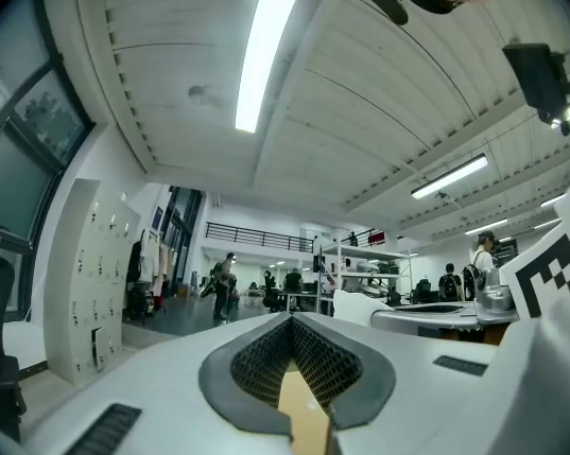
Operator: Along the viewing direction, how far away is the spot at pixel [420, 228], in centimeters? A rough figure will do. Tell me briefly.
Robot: The spot at pixel [420, 228] sits 351 cm from the camera.
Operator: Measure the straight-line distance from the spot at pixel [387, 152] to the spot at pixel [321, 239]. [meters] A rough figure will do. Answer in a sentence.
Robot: As the crow flies, the spot at pixel [387, 152] to the spot at pixel [321, 239] is 3.64 m.
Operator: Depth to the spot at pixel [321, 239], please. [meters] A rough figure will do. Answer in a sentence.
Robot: The spot at pixel [321, 239] has a depth from the camera of 5.07 m.
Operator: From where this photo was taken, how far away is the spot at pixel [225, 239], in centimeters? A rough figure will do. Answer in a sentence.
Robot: The camera is separated from the spot at pixel [225, 239] by 506 cm.
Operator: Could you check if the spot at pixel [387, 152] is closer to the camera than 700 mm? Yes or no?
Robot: No
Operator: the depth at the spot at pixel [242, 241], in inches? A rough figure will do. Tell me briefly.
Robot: The depth of the spot at pixel [242, 241] is 202 in.
